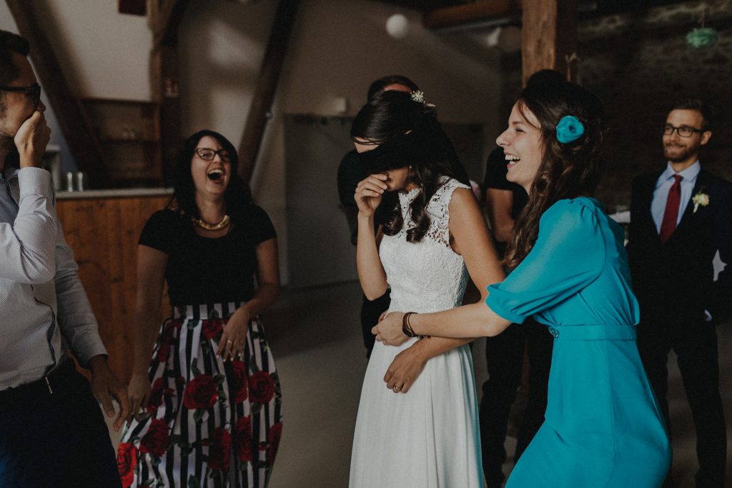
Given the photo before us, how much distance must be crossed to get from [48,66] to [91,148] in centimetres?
79

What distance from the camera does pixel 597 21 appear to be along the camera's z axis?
350 inches

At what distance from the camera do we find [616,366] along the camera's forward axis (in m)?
1.26

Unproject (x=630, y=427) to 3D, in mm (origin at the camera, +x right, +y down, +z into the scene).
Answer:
(566, 393, 1253)

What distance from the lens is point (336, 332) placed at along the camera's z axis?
5.69 m

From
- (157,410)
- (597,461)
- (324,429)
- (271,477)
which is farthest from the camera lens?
(324,429)

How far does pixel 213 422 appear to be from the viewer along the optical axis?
217cm

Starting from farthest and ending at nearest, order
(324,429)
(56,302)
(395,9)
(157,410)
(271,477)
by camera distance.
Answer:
(395,9), (324,429), (271,477), (157,410), (56,302)

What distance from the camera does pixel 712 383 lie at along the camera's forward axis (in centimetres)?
262

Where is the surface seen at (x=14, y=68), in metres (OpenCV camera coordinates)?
(-0.81, -0.40, 1.35)

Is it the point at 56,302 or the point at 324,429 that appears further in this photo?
the point at 324,429

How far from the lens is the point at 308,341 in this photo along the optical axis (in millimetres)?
5391

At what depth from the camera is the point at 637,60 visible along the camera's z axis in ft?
28.0

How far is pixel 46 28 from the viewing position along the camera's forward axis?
5434 millimetres

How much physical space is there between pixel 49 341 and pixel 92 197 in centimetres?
301

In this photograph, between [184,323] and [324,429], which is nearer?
[184,323]

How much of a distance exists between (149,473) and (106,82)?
478cm

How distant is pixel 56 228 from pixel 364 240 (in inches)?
34.1

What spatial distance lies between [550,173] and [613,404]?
542 millimetres

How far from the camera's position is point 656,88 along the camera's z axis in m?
8.38

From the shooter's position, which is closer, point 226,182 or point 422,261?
point 422,261

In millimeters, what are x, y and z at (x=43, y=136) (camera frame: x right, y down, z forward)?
(-763, -254, 1389)

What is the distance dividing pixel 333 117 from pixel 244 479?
613 cm
